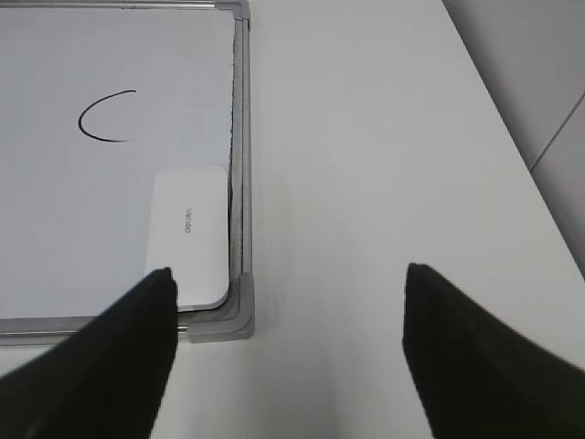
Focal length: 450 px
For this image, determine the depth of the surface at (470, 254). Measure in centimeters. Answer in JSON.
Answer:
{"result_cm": 38.5}
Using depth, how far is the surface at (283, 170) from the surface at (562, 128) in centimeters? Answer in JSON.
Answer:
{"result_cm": 26.0}
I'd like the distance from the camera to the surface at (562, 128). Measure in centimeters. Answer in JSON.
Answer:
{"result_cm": 41.6}
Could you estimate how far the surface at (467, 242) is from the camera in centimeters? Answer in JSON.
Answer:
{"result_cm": 39.2}
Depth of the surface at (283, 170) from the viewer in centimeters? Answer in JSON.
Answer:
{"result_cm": 43.3}
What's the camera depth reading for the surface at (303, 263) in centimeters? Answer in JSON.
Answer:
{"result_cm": 37.2}
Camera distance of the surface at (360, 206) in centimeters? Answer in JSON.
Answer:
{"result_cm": 41.1}
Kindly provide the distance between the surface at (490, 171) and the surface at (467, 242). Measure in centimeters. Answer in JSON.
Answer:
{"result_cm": 9.4}
